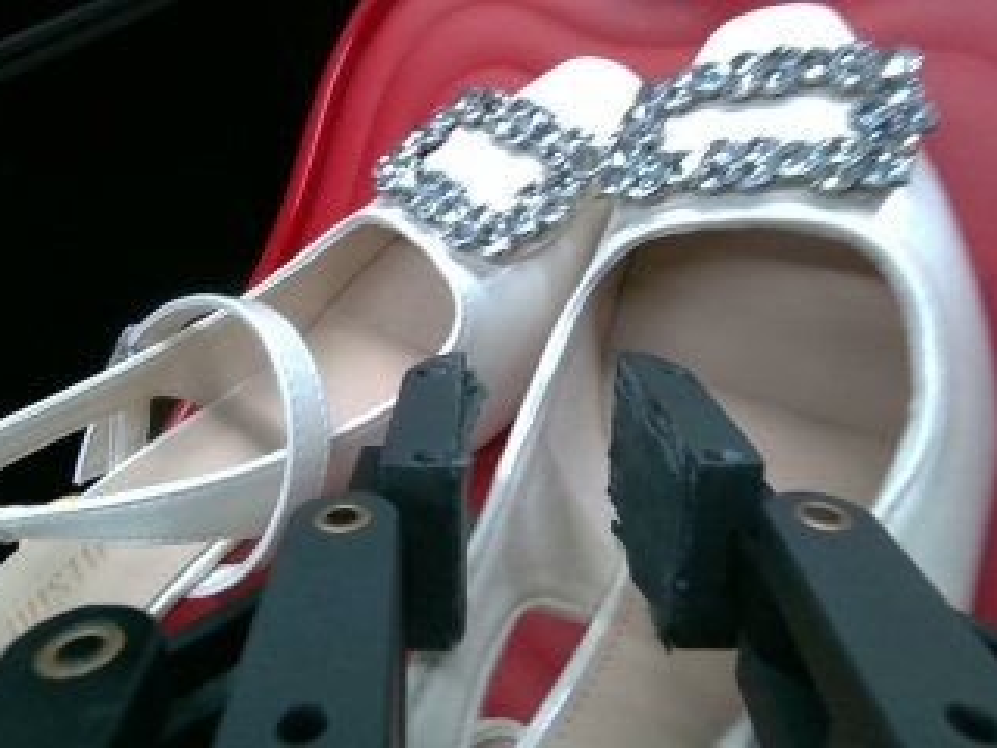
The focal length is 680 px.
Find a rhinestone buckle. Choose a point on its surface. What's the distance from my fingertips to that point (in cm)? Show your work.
Where the fingertips would meet: pixel (540, 425), depth ≈ 11.2 cm
Rhinestone buckle: pixel (490, 232), depth ≈ 15.2 cm
Ahead = object depth - fingertip depth = 15.2 - 11.2 = 4.0 cm
Right of the fingertips ≈ -0.8 cm
Down from the fingertips ≈ -4.0 cm
Distance = √(ahead² + right² + down²) = √(4.0² + (-0.8)² + (-4.0)²) = 5.7 cm
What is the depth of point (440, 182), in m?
0.163
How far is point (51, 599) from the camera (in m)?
0.162
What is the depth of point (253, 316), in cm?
14.3
